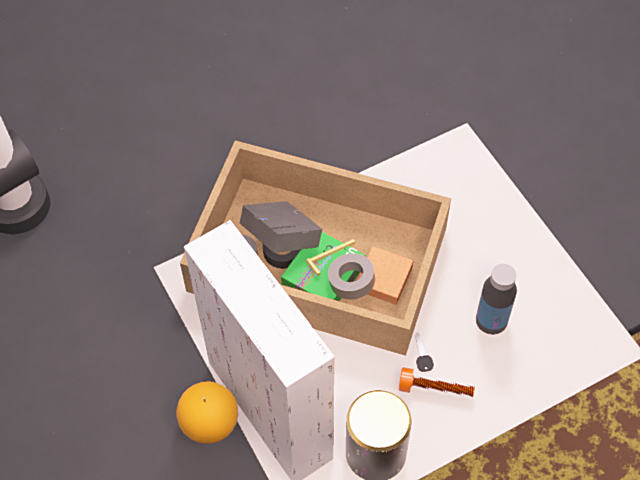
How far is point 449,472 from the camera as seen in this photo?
217.8 cm

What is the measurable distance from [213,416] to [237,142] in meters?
0.387

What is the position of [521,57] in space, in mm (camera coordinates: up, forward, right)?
(273, 1686, 301)

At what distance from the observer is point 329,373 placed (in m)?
1.139

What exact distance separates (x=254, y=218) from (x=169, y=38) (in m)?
0.404

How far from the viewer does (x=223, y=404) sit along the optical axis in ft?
4.375

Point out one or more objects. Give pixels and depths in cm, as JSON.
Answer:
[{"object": "bolt", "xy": [431, 384], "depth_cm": 139.0}]

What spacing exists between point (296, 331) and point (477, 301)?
0.413 metres

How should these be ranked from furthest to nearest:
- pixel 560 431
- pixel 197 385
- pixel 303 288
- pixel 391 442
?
pixel 560 431, pixel 303 288, pixel 197 385, pixel 391 442

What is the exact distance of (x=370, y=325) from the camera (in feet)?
4.565

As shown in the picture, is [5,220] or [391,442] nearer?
[391,442]

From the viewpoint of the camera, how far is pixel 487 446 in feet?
7.232

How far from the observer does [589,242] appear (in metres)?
1.518

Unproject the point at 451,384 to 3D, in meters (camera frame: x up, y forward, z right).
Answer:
(-0.178, 1.387, 0.162)

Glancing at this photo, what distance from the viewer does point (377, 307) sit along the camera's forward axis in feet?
4.802

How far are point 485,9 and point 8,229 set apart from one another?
78.6 centimetres

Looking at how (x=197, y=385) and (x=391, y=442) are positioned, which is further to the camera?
(x=197, y=385)

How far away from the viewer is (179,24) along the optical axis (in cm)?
172.5
